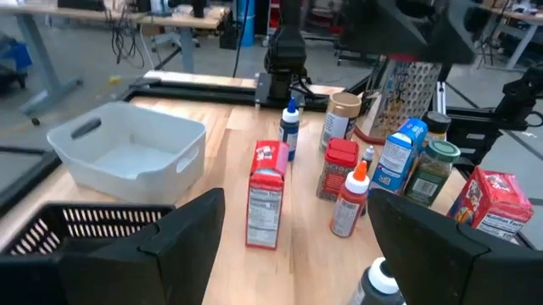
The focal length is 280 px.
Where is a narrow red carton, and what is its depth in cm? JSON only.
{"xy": [270, 159], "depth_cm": 30.3}
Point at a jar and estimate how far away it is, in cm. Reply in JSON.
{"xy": [439, 155], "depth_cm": 39.2}
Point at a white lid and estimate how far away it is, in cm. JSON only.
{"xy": [383, 283], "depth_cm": 23.5}
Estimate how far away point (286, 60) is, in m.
0.61
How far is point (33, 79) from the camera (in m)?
2.62
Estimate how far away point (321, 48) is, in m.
4.41
